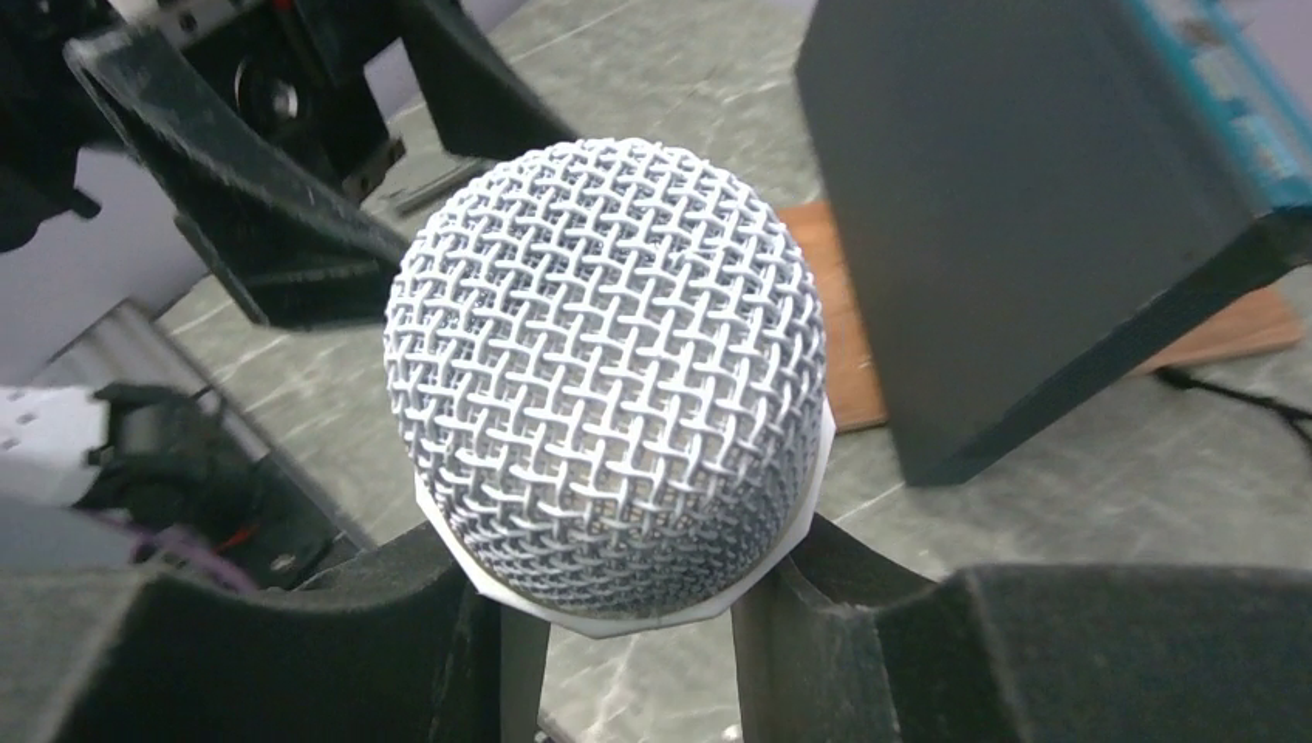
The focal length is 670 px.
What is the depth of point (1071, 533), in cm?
47.1
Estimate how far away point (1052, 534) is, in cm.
47.2
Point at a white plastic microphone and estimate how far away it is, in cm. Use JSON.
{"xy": [604, 336], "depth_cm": 6.6}
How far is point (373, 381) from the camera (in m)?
0.610
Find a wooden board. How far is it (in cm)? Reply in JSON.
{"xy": [1255, 325], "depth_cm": 50.9}
